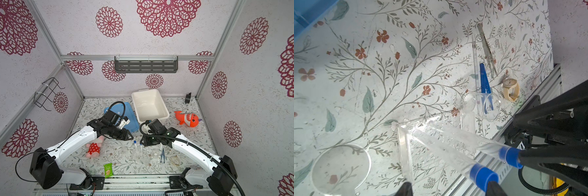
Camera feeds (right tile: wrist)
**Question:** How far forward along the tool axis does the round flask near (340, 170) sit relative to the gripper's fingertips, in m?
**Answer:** 0.078

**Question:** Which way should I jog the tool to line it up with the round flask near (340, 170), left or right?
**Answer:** left

